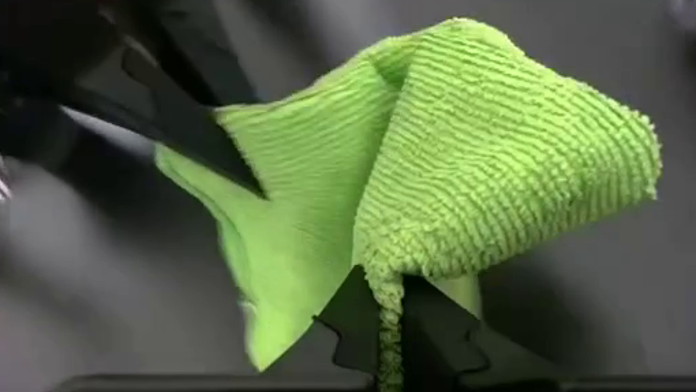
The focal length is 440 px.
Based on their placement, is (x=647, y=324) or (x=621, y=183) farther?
(x=647, y=324)

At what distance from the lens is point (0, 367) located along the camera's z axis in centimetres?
35.6

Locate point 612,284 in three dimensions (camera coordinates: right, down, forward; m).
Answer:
(0.111, 0.037, 0.187)

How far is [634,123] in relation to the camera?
8.6 cm

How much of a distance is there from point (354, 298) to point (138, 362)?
0.882ft

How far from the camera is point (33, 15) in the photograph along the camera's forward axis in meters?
0.112

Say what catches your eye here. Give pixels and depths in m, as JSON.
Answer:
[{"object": "green towel", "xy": [379, 284], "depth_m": 0.090}]

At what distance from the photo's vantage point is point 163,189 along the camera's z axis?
35.6 cm

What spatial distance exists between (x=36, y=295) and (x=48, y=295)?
0.060 ft

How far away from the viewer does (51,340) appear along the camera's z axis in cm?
34.1

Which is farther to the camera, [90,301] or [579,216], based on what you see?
[90,301]

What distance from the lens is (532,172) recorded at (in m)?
0.086

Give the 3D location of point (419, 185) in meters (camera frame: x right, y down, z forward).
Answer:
(0.015, -0.002, 0.094)

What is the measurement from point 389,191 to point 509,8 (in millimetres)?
223

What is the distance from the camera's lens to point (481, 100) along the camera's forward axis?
93 millimetres

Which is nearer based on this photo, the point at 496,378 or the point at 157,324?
the point at 496,378

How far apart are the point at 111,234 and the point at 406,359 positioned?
351mm

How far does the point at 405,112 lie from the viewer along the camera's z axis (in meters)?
0.102
